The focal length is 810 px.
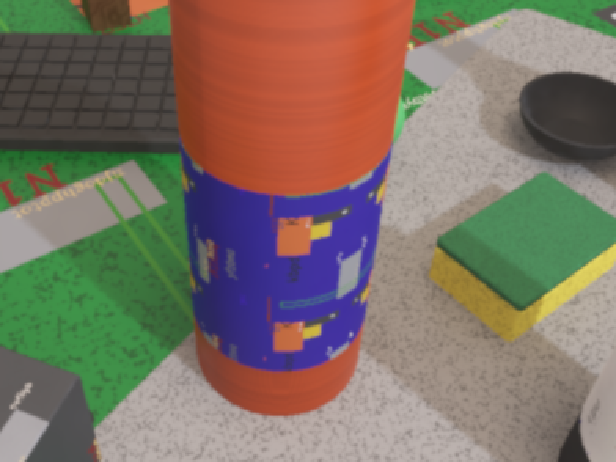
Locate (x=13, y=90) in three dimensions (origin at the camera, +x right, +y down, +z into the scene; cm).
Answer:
(-21.1, -10.1, 56.4)

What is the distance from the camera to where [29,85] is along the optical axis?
0.569m

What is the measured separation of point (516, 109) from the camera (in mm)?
599

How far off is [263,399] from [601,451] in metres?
0.152

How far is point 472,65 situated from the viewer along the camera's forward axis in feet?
2.086

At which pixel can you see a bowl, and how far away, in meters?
[582,115], 0.587 meters

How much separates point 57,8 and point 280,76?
47.8 cm

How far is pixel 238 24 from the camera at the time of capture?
0.253m

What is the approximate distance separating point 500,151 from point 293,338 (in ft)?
0.861

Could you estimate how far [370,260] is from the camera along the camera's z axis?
36.5 centimetres

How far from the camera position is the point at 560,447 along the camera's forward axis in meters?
0.413

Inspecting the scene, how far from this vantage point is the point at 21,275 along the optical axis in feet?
1.538

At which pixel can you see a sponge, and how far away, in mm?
(527, 253), 455 mm

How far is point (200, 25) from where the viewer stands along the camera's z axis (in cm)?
26.2

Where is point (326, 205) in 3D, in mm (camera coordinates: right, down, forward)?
(7, -10, 310)
